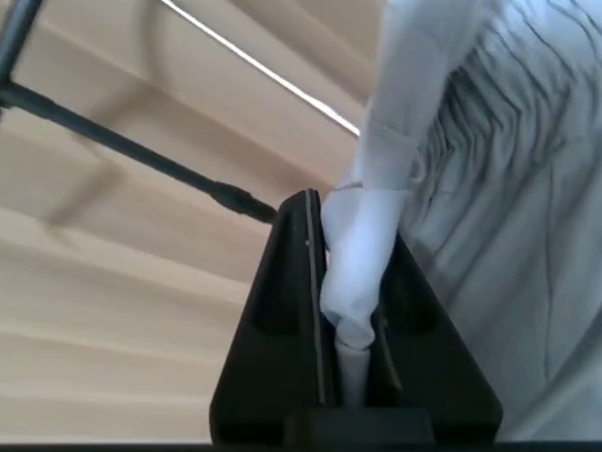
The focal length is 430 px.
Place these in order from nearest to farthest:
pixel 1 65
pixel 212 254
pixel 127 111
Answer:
pixel 1 65 < pixel 127 111 < pixel 212 254

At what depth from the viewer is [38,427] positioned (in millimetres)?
932

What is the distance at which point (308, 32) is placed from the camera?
681mm

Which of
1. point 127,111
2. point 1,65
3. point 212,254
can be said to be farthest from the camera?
point 212,254

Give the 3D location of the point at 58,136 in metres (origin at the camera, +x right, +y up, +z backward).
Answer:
(-0.392, 0.144, -0.671)

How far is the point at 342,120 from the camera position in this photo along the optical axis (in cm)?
78.5

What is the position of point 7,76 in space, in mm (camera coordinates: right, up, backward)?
(-319, 162, -449)

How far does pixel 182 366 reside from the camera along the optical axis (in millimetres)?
1056

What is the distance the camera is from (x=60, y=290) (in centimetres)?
81.9

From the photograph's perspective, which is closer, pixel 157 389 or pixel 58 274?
pixel 58 274

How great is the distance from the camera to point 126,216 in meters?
0.782

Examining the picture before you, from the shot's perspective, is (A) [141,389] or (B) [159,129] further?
(A) [141,389]

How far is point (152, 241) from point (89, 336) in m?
0.272

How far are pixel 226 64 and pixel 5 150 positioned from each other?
368mm

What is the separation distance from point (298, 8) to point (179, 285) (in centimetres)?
59.7

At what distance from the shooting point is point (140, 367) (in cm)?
100.1

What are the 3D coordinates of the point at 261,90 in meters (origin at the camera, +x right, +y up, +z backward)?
(-0.069, 0.230, -0.716)

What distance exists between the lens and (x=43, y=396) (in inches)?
35.83

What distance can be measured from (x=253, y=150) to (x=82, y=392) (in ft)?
2.222

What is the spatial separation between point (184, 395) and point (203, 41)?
0.875 meters

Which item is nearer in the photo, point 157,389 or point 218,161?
point 218,161

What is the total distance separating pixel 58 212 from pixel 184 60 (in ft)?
1.119

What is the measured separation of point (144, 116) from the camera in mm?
703
